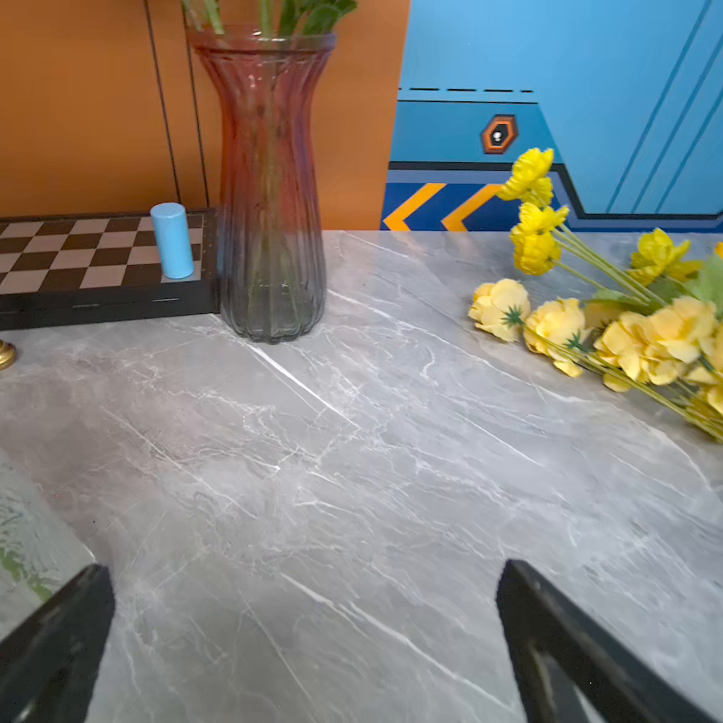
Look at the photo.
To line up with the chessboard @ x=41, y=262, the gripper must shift left.
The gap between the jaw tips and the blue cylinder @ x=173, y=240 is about 33 centimetres.
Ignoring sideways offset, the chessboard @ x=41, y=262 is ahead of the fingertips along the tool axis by 33 centimetres.
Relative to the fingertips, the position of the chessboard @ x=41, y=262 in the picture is higher.
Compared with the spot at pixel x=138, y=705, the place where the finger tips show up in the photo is higher.
